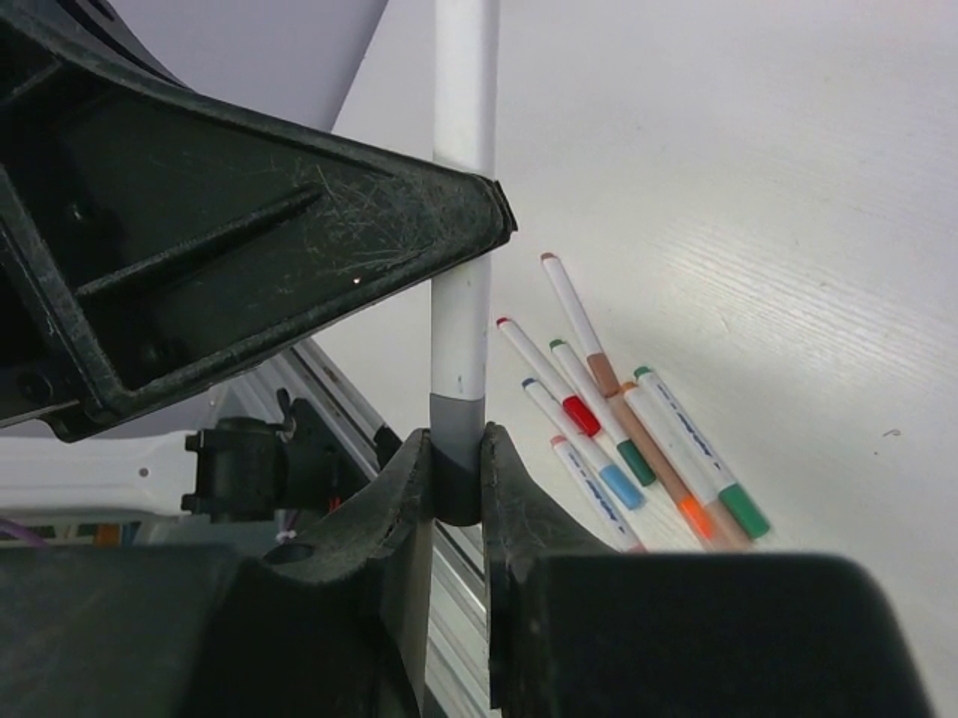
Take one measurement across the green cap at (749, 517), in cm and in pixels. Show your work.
Actual span: about 3.0 cm
Endpoints: (727, 488), (762, 534)
Apparent span = sqrt((762 - 727)^2 + (534 - 488)^2) = 58 px
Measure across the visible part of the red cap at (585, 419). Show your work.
Actual span: about 3.1 cm
Endpoints: (568, 399), (597, 433)
Apparent span = sqrt((597 - 568)^2 + (433 - 399)^2) = 45 px
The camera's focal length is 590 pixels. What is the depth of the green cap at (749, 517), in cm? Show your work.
Distance = focal length * actual span / apparent span = 590 * 3.0 / 58 = 30.5 cm
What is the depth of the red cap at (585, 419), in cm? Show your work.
Distance = focal length * actual span / apparent span = 590 * 3.1 / 45 = 40.6 cm
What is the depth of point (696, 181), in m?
0.385
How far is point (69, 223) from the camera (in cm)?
11.1
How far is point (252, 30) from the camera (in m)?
0.605
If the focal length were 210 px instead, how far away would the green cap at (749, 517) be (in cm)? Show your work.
Distance = focal length * actual span / apparent span = 210 * 3.0 / 58 = 10.9 cm
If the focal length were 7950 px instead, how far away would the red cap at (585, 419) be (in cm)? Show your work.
Distance = focal length * actual span / apparent span = 7950 * 3.1 / 45 = 547.7 cm
